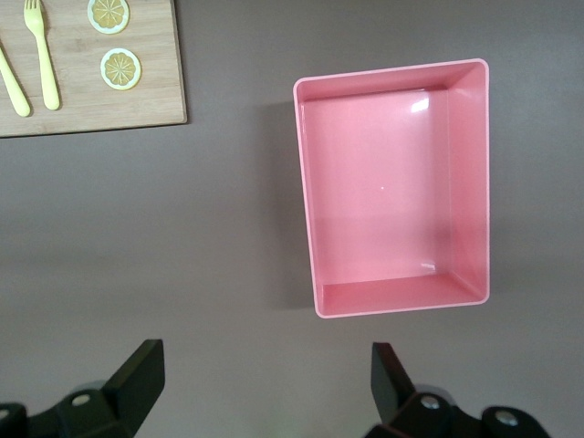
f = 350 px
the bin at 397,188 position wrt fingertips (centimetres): 17.5 right, 6.4 up, 39.6 forward
